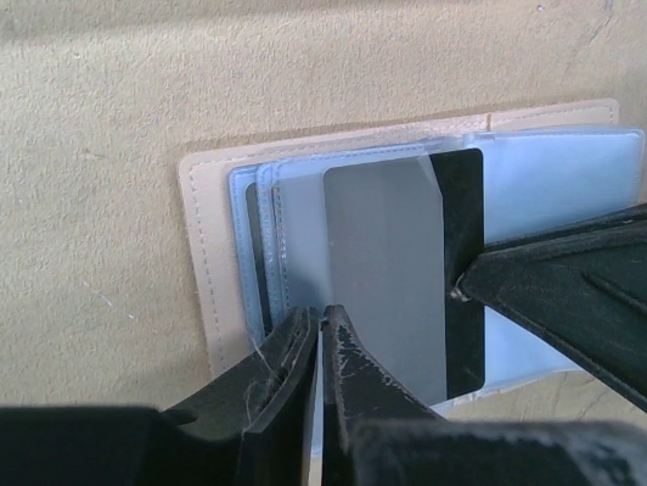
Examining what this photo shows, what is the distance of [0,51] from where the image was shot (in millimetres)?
123

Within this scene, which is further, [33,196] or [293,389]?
[33,196]

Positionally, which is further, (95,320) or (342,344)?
(95,320)

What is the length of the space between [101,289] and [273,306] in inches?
1.85

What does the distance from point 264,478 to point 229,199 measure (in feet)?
0.32

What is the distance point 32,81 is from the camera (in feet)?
0.41

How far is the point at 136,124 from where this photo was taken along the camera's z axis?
13.7 centimetres

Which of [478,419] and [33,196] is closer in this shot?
[33,196]

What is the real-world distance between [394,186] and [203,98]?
0.200ft

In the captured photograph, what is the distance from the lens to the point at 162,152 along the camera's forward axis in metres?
0.14

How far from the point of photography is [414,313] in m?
0.17

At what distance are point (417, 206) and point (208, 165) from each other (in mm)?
65

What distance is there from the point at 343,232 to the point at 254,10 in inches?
2.63

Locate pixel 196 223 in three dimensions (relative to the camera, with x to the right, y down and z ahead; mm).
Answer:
(-35, -6, 147)

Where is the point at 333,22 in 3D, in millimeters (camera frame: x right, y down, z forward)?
(3, -64, 150)

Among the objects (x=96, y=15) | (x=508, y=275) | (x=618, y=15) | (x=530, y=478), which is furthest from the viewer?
(x=618, y=15)

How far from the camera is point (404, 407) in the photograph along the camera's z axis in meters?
0.08

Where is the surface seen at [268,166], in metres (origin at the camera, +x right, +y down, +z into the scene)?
(-0.015, -0.022, 0.148)

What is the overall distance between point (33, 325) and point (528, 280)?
0.14 meters

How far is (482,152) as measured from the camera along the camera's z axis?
17.1 cm

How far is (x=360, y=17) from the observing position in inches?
6.00

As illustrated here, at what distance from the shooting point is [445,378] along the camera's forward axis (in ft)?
0.59

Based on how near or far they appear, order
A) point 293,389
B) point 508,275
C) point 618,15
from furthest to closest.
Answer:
point 618,15 → point 508,275 → point 293,389
